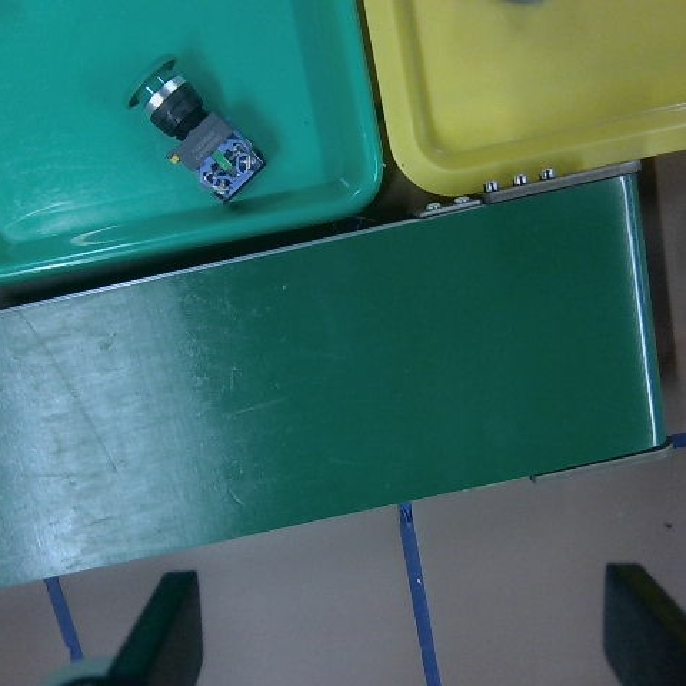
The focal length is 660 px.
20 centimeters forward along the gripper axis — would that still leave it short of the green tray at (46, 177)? yes
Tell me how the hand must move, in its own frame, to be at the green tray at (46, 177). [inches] 7.5 inches to the left, 5.0 inches up and 9.6 inches forward
